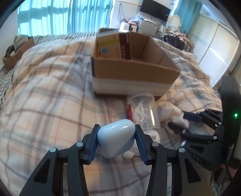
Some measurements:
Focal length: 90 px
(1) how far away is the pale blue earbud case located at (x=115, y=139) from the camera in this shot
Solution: 9.3 cm.
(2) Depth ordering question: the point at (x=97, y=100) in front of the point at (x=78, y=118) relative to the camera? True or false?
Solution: False.
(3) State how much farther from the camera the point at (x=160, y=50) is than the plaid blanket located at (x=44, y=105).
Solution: 11.1 cm.
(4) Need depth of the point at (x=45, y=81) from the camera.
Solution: 13.8 cm.
